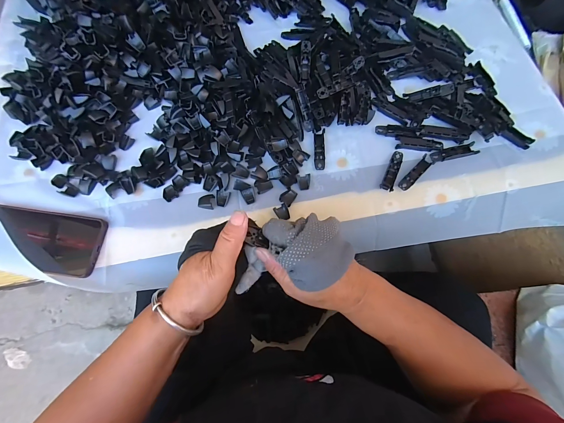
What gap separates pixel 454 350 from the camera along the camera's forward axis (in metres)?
0.272

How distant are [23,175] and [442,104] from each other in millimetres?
622

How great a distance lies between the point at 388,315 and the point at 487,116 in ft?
1.041

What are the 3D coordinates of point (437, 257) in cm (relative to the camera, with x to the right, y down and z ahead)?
(48.8, 14.5, 83.7)

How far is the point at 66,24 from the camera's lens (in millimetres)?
398

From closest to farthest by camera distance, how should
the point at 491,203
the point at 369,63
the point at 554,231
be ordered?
the point at 491,203
the point at 369,63
the point at 554,231

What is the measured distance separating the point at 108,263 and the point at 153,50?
0.325 m

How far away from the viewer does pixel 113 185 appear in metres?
0.375

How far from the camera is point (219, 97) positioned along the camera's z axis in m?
0.404

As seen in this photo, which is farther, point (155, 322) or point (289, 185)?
point (289, 185)

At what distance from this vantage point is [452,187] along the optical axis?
1.188ft

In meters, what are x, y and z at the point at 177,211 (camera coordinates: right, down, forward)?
(-0.143, 0.000, 0.366)

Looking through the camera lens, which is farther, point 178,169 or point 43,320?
point 43,320

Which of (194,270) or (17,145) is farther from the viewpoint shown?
(17,145)

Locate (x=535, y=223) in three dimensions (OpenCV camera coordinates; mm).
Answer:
(365, 17, 384)

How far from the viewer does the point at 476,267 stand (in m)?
0.663

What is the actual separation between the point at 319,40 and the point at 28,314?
1.017 metres

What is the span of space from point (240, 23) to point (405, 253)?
2.495ft

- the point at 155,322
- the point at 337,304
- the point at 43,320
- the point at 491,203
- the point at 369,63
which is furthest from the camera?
the point at 43,320

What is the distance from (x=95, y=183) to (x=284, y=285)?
31.5cm

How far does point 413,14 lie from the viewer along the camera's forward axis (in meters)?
0.458

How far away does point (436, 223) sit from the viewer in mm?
366

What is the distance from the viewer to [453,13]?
0.467m
